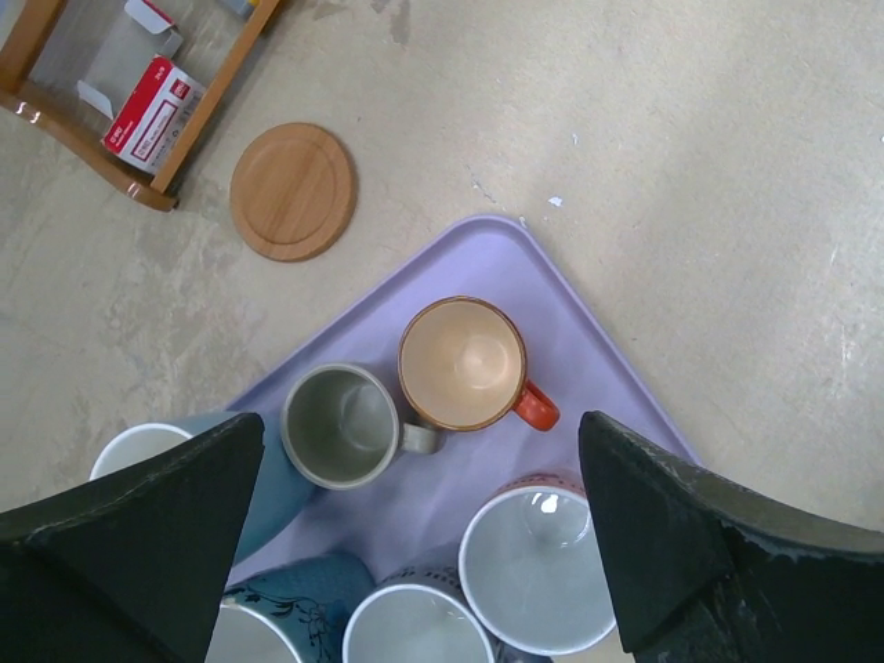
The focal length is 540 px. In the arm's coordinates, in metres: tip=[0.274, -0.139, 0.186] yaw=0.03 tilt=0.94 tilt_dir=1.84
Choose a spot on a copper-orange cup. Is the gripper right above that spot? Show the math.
Copper-orange cup: at (462, 348)
Where the gripper would land: (501, 404)
Offset right in the image ≈ -0.030 m
Offset up in the image ≈ 0.029 m
Image right, in the arm's axes = (cos(yaw), sin(yaw)) = (cos(0.03), sin(0.03)) = (1.000, 0.030)
Image up, in the arm's axes = (-sin(yaw), cos(yaw)) = (-0.030, 1.000)
Move = offset right × image right + offset up × image up = -0.030 × (1.000, 0.030) + 0.029 × (-0.030, 1.000) = (-0.031, 0.028) m
New position = tip + move = (0.274, -0.139) + (-0.031, 0.028) = (0.243, -0.111) m
Length of the move = √((-0.031)² + 0.028²) = 0.042 m
Lined up (within 0.02 m)? 0.042 ≥ 0.02, so no
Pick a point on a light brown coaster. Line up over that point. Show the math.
Light brown coaster: at (293, 187)
Where the gripper would land: (501, 404)
Offset right in the image ≈ -0.143 m
Offset up in the image ≈ 0.134 m
Image right, in the arm's axes = (cos(yaw), sin(yaw)) = (cos(0.03), sin(0.03)) = (1.000, 0.030)
Image up, in the arm's axes = (-sin(yaw), cos(yaw)) = (-0.030, 1.000)
Move = offset right × image right + offset up × image up = -0.143 × (1.000, 0.030) + 0.134 × (-0.030, 1.000) = (-0.147, 0.130) m
New position = tip + move = (0.274, -0.139) + (-0.147, 0.130) = (0.127, -0.009) m
Length of the move = √((-0.147)² + 0.130²) = 0.196 m
Lined up before moving (within 0.02 m)? 0.196 ≥ 0.02, so no
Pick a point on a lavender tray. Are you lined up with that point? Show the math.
Lavender tray: at (419, 507)
Where the gripper would land: (501, 404)
Offset right in the image ≈ -0.061 m
Offset up in the image ≈ -0.065 m
Image right, in the arm's axes = (cos(yaw), sin(yaw)) = (cos(0.03), sin(0.03)) = (1.000, 0.030)
Image up, in the arm's axes = (-sin(yaw), cos(yaw)) = (-0.030, 1.000)
Move = offset right × image right + offset up × image up = -0.061 × (1.000, 0.030) + (-0.065) × (-0.030, 1.000) = (-0.059, -0.067) m
New position = tip + move = (0.274, -0.139) + (-0.059, -0.067) = (0.215, -0.206) m
Length of the move = √((-0.059)² + (-0.067)²) = 0.089 m
Lined up (within 0.02 m)? 0.089 ≥ 0.02, so no
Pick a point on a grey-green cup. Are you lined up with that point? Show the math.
Grey-green cup: at (346, 431)
Where the gripper would land: (501, 404)
Offset right in the image ≈ -0.104 m
Offset up in the image ≈ -0.020 m
Image right, in the arm's axes = (cos(yaw), sin(yaw)) = (cos(0.03), sin(0.03)) = (1.000, 0.030)
Image up, in the arm's axes = (-sin(yaw), cos(yaw)) = (-0.030, 1.000)
Move = offset right × image right + offset up × image up = -0.104 × (1.000, 0.030) + (-0.020) × (-0.030, 1.000) = (-0.103, -0.023) m
New position = tip + move = (0.274, -0.139) + (-0.103, -0.023) = (0.171, -0.162) m
Length of the move = √((-0.103)² + (-0.023)²) = 0.106 m
Lined up (within 0.02 m)? 0.106 ≥ 0.02, so no
